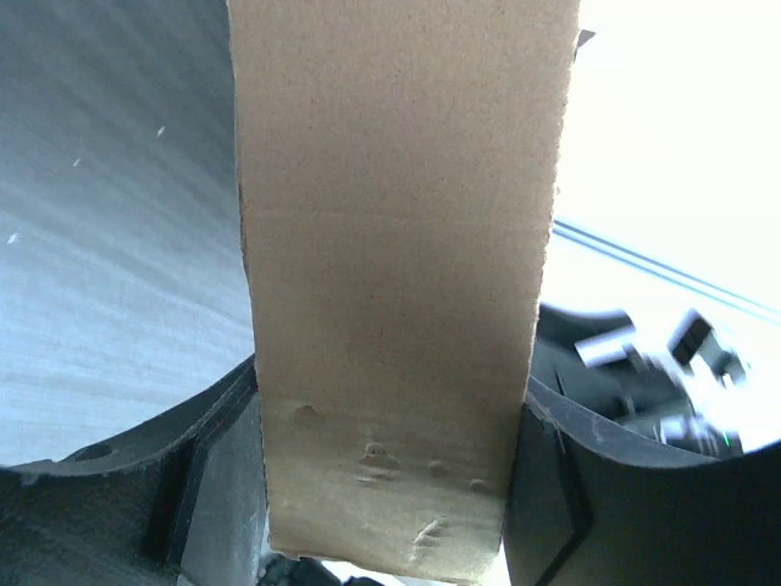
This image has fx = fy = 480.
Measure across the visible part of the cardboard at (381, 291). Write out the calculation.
Actual size ≈ 5.4 cm
Opposite edges: (250, 291), (538, 291)
Size in the image = 538 − 250 = 288 px
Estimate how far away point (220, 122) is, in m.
0.236
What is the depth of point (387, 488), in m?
0.105
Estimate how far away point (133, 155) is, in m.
0.205
